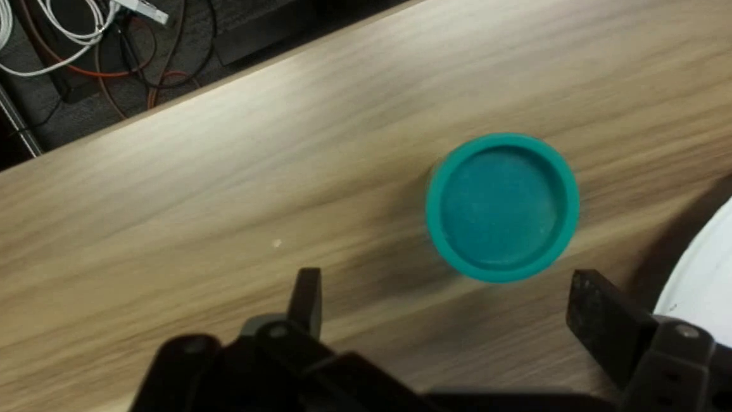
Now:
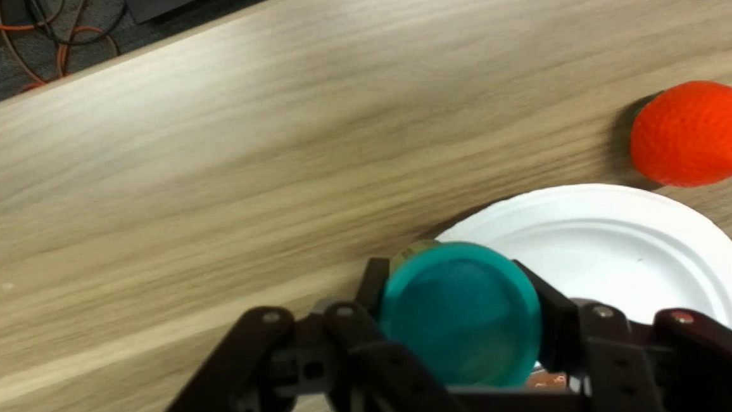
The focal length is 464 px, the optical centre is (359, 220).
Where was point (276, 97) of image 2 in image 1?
[570, 34]
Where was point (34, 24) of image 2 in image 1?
[128, 70]
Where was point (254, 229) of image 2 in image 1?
hidden
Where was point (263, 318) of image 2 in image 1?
on the gripper
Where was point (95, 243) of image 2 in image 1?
[368, 195]
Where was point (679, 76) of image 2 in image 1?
out of view
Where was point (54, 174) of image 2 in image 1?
[337, 122]
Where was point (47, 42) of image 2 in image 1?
[139, 87]
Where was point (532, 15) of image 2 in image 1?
out of view
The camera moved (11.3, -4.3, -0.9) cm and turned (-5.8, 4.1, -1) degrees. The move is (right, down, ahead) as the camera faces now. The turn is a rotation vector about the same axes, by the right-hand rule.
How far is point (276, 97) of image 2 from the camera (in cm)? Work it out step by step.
In image 1: (570, 34)
Lens distortion: small
Corrected for the turn = (570, 34) rotated by (5.8, -4.1, 1) degrees = (543, -13)
Shift in x = 543 - 276 = 267 px
Pixels from centre = 543 - 359 = 184 px
Depth = (focal length * move right - pixels from centre * move ahead) / shift = (464 * 11.3 - 184 * (-0.9)) / 267 = (5243.2 - (-165.6)) / 267 = 5408.8 / 267 = 20.3 cm
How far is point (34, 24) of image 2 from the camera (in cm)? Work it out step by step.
In image 1: (128, 70)
Lens distortion: small
Corrected for the turn = (128, 70) rotated by (5.8, -4.1, 1) degrees = (78, 4)
Shift in x = 78 - 34 = 44 px
Pixels from centre = 78 - 359 = -281 px
Depth = (focal length * move right - pixels from centre * move ahead) / shift = (464 * 11.3 - (-281) * (-0.9)) / 44 = (5243.2 - 252.9) / 44 = 4990.3 / 44 = 113.4 cm
